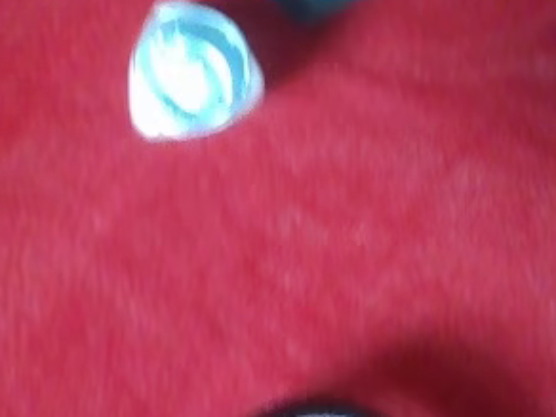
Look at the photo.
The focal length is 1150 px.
Seen from the camera, pixel (311, 303) lies at a depth of 0.399 m.
From the lens, the blurred bottle cap located at (191, 69) is about 0.301 m away.
The z-distance from the camera to pixel (372, 387) is 0.401 m.
